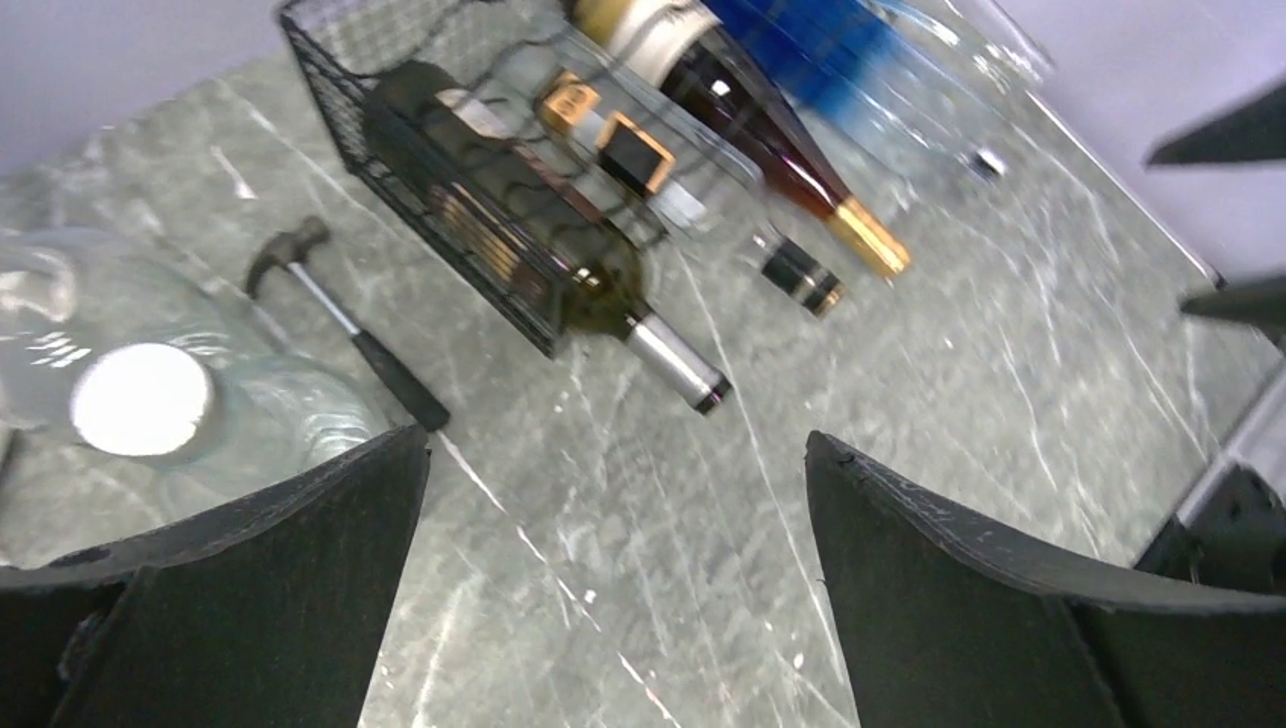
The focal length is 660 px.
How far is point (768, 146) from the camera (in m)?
0.471
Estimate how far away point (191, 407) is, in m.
0.179
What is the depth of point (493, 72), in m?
0.454
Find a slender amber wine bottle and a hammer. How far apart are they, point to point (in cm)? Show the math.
Slender amber wine bottle: at (604, 307), depth ≈ 40.1 cm
Hammer: at (282, 254), depth ≈ 42.2 cm
Difference in the image plane ≈ 21.3 cm
Depth difference = 42.2 - 40.1 = 2.1 cm
Total distance = sqrt(difference in the image plane^2 + depth difference^2) = sqrt(21.3^2 + 2.1^2) = 21.4 cm
